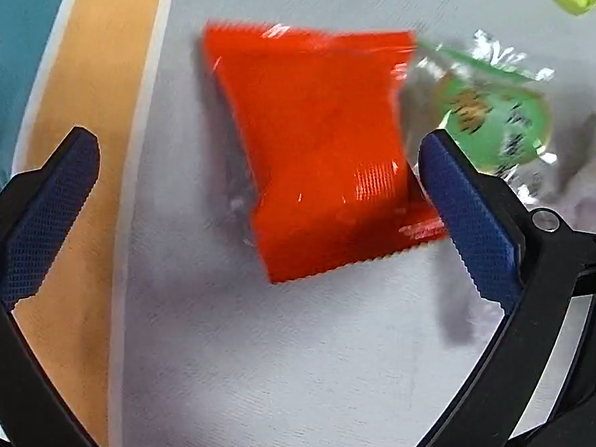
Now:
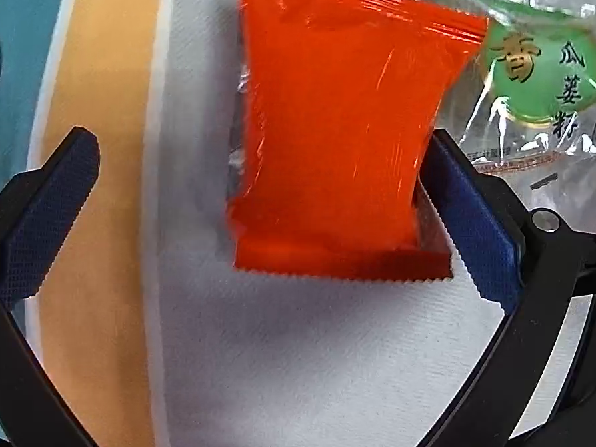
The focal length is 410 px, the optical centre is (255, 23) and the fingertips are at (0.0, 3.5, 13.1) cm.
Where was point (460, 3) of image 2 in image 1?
[427, 54]
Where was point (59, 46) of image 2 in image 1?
[56, 41]
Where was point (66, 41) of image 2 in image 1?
[63, 38]
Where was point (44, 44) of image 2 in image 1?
[42, 37]
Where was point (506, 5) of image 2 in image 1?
[468, 60]
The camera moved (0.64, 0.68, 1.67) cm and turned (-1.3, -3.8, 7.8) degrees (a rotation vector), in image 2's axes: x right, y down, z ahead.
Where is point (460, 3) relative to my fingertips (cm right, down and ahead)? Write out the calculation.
In image 1: (427, 54)
Lens distortion: too large to triangulate
Depth ≈ 14.6 cm
Right of the camera ≈ 8.0 cm
Down from the camera ≈ -0.8 cm
From the fingertips = (right, down, depth) - fingertips = (8.0, -0.8, 14.6) - (0.0, 3.5, 13.1) = (8.0, -4.3, 1.5) cm
Would closing now pinch that exact spot? no
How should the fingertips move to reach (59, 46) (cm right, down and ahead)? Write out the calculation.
In image 1: (56, 41)
Lens distortion: significant, but it mostly cancels in the depth
With the camera's turn undone = (56, 41) rotated by (1.3, 3.8, -7.8) degrees = (92, 56)
Parallax in x = 92 - 59 = 33 px
Pixels from centre = 92 - 255 = -163 px
Depth = (focal length × move right - pixels from centre × move ahead) / parallax = (410 × 0.64 - (-163) × 1.67) / 33 = (262.4 - (-272.21)) / 33 = 534.61 / 33 = 16.2 cm
Right of the camera ≈ -8.5 cm
Down from the camera ≈ 1.0 cm
From the fingertips = (right, down, depth) - fingertips = (-8.5, 1.0, 16.2) - (0.0, 3.5, 13.1) = (-8.5, -2.5, 3.1) cm
Would closing now pinch that exact spot? no
